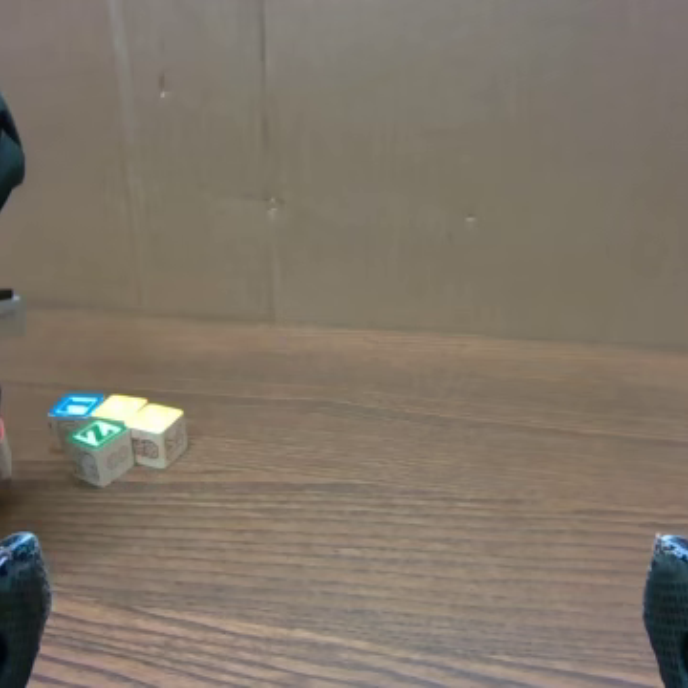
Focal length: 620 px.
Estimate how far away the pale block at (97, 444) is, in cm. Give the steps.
True span: about 3.9 cm
Opposite edges: (87, 425), (114, 478)
Apparent span = sqrt((114 - 87)^2 + (478 - 425)^2) = 59 px
Depth = focal length * true span / apparent span = 620 * 3.9 / 59 = 41.0 cm
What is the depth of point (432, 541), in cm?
36.1
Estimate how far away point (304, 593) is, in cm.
32.6
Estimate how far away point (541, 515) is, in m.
0.382
